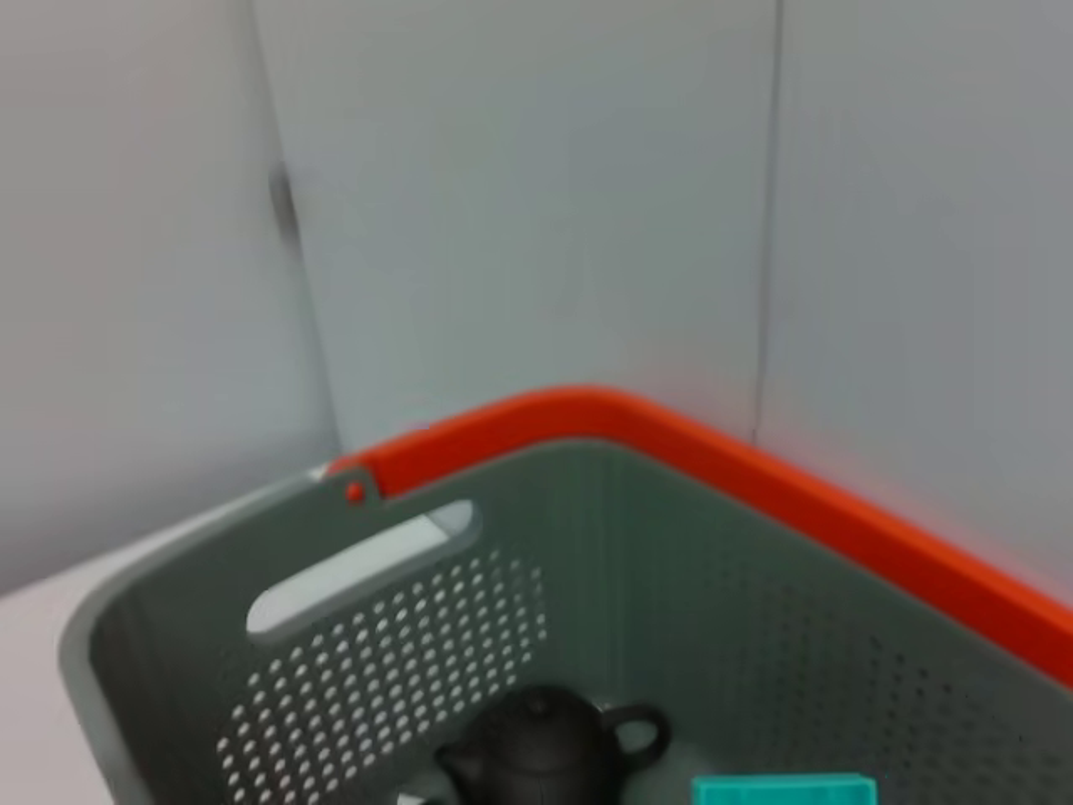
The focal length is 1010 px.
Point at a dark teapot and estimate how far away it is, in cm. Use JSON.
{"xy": [545, 748], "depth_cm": 46.5}
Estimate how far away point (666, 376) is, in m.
0.461
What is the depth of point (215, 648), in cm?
40.6
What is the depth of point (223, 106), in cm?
65.8
